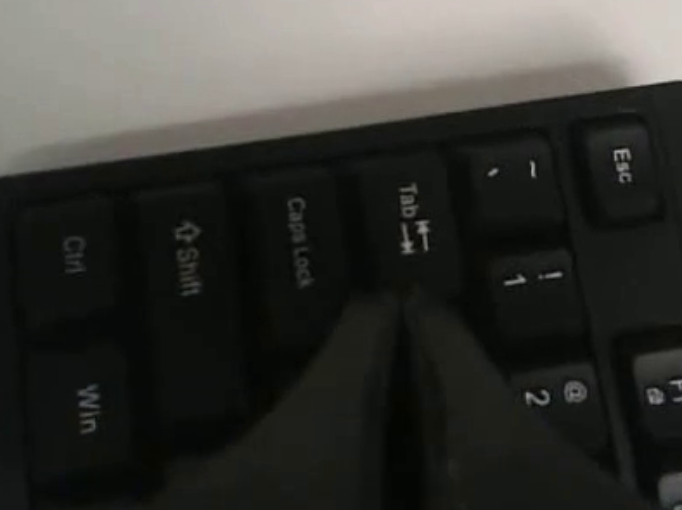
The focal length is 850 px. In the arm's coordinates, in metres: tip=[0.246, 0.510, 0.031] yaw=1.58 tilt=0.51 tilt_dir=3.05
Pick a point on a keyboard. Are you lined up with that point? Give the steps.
Keyboard: at (135, 306)
Where the gripper would land: (381, 372)
Error right in the picture ~ -0.042 m
Error up in the picture ~ 0.011 m
Picture right, in the arm's axes = (cos(yaw), sin(yaw)) = (cos(1.58), sin(1.58)) = (-0.009, 1.000)
Picture up, in the arm's axes = (-sin(yaw), cos(yaw)) = (-1.000, -0.009)
Move = error right * picture right + error up * picture up = -0.042 * (-0.009, 1.000) + 0.011 * (-1.000, -0.009) = (-0.011, -0.042) m
Target = tip + move = (0.246, 0.510) + (-0.011, -0.042) = (0.235, 0.468) m
Distance to move = sqrt((-0.011)**2 + (-0.042)**2) = 0.043 m
Lined up (within 0.02 m)? 0.043 >= 0.02, so no
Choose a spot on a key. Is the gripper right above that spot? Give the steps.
Key: at (66, 239)
Where the gripper would land: (381, 372)
Error right in the picture ~ -0.055 m
Error up in the picture ~ 0.023 m
Picture right, in the arm's axes = (cos(yaw), sin(yaw)) = (cos(1.58), sin(1.58)) = (-0.009, 1.000)
Picture up, in the arm's axes = (-sin(yaw), cos(yaw)) = (-1.000, -0.009)
Move = error right * picture right + error up * picture up = -0.055 * (-0.009, 1.000) + 0.023 * (-1.000, -0.009) = (-0.023, -0.055) m
Target = tip + move = (0.246, 0.510) + (-0.023, -0.055) = (0.223, 0.455) m
Distance to move = sqrt((-0.023)**2 + (-0.055)**2) = 0.060 m
Lined up (within 0.02 m)? 0.060 >= 0.02, so no
